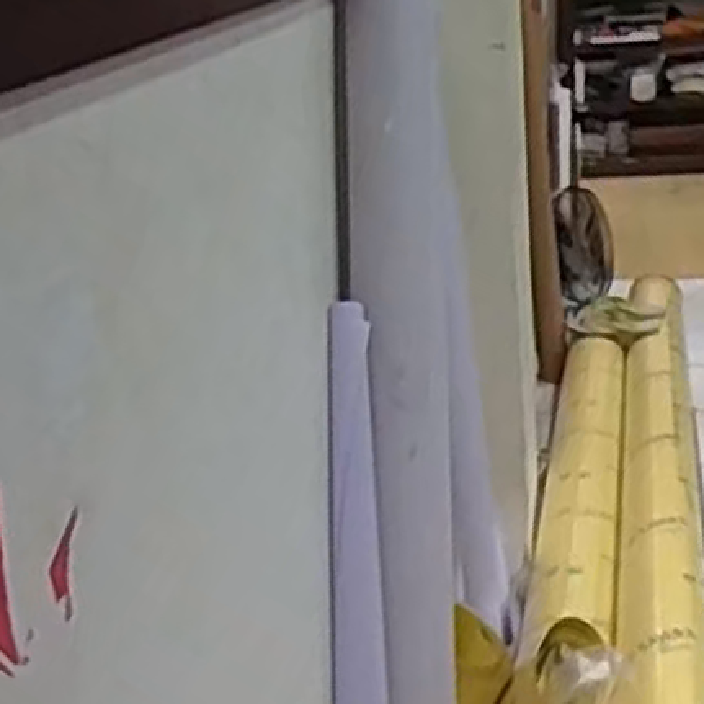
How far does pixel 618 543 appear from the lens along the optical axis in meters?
1.978

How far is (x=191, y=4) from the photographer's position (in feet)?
3.173

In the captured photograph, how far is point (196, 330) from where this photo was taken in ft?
2.782

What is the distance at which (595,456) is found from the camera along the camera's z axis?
2290 millimetres

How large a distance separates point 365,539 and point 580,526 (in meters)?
0.880

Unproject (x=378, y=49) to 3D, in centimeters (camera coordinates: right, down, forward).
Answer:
(3.0, -32.7, 126.4)

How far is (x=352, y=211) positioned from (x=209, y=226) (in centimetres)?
42.2

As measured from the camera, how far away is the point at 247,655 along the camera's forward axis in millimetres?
927

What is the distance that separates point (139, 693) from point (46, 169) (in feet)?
1.083

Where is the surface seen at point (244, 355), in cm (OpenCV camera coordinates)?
(-8.7, 0.4, 93.5)

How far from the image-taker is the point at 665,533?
2.007 meters

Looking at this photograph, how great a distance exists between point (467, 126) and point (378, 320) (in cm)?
60.1

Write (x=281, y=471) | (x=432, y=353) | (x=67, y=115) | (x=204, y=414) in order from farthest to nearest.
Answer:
(x=432, y=353) > (x=281, y=471) > (x=204, y=414) > (x=67, y=115)

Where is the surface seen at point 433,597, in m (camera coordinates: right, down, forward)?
(0.093, 0.277, 1.275)

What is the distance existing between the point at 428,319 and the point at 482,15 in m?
0.620

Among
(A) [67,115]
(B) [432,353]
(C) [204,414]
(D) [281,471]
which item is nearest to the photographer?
(A) [67,115]

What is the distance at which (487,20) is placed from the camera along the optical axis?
169.1 centimetres

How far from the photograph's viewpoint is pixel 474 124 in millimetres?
1737

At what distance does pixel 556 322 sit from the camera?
2924 millimetres

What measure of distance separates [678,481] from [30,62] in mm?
1748

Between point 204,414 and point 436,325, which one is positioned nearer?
point 204,414

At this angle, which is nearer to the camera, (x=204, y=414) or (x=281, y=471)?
(x=204, y=414)
